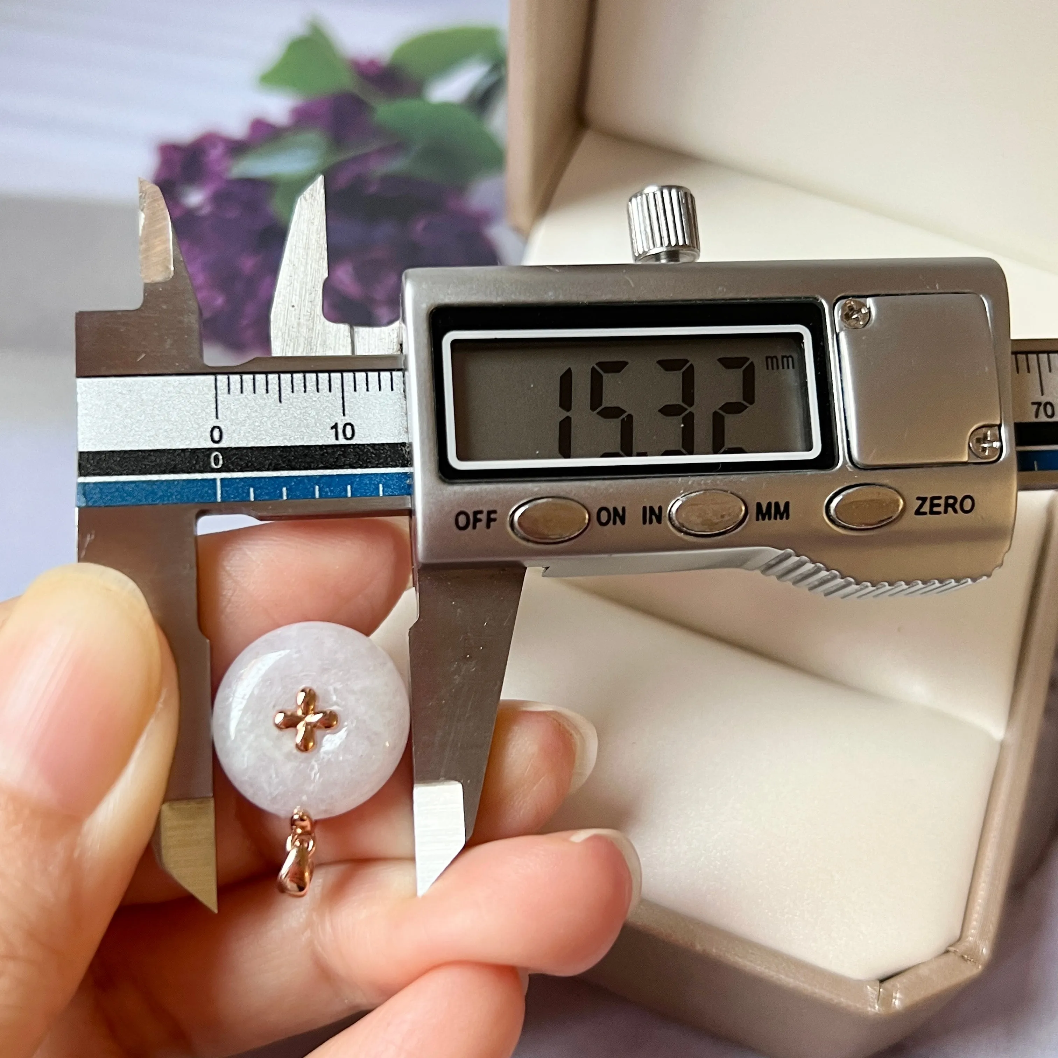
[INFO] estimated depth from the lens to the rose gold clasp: 0.122 meters
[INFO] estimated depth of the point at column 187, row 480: 0.122 meters
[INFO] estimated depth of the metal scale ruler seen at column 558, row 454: 0.123 meters
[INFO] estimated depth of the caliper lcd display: 0.124 meters
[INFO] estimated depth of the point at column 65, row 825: 0.111 meters
